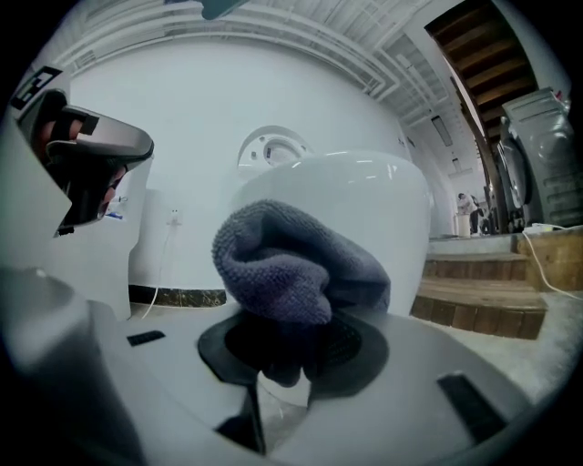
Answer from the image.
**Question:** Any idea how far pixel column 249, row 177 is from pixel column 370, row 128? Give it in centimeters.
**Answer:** 160.1cm

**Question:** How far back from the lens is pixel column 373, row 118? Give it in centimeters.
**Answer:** 135.4cm

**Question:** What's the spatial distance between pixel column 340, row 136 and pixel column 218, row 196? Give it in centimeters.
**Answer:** 106.5cm

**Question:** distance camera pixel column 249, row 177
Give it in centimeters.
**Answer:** 47.5cm

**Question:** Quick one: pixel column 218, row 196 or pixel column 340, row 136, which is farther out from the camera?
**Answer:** pixel column 340, row 136

